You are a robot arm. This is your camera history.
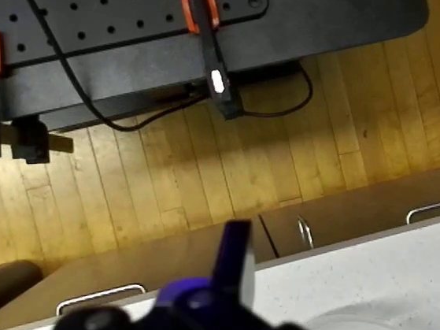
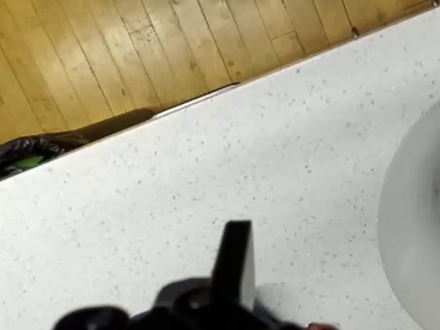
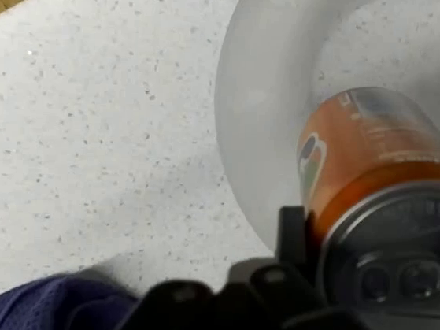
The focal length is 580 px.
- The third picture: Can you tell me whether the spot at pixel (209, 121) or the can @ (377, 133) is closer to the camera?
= can @ (377, 133)
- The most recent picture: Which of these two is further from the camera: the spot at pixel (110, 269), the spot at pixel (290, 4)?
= spot at pixel (110, 269)
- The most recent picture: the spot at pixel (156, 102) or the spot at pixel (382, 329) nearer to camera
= spot at pixel (382, 329)
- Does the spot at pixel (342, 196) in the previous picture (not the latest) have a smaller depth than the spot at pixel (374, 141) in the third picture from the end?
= yes
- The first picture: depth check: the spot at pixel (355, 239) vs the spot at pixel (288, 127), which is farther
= spot at pixel (288, 127)
